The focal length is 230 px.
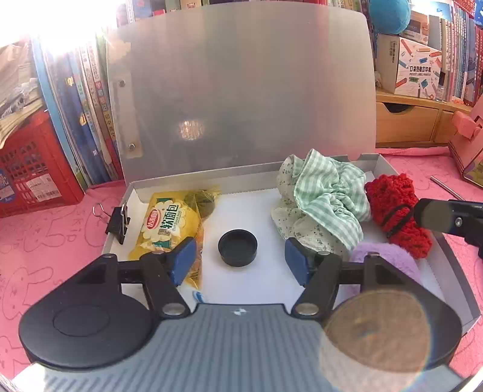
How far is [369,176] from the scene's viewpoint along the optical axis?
0.812 feet

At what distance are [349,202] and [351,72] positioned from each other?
0.162 meters

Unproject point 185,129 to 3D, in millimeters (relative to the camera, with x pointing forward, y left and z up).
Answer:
(240, 62, 66)

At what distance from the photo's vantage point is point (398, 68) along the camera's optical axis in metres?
0.242

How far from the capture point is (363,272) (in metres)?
0.078

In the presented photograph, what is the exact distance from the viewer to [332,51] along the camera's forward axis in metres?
0.212

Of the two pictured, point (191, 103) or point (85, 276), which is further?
point (191, 103)

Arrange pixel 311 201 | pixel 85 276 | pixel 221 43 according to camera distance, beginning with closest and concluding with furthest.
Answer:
pixel 85 276
pixel 311 201
pixel 221 43

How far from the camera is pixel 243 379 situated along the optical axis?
3.6cm

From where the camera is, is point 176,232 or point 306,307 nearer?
point 306,307

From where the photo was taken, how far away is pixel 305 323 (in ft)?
0.171

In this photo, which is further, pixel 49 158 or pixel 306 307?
pixel 49 158

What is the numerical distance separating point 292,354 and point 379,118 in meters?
0.343

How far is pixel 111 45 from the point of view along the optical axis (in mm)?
187

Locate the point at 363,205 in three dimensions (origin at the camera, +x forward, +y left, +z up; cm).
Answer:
(18.1, -10.9, -1.5)

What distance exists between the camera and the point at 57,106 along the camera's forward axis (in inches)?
7.74

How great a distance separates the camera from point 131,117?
221 millimetres

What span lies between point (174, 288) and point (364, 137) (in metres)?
0.273

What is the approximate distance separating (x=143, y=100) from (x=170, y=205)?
128 mm

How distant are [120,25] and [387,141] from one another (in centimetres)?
41.3

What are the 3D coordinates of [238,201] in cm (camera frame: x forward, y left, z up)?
(24.1, 0.3, -1.2)

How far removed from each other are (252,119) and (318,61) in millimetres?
106

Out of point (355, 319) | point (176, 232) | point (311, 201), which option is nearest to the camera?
point (355, 319)
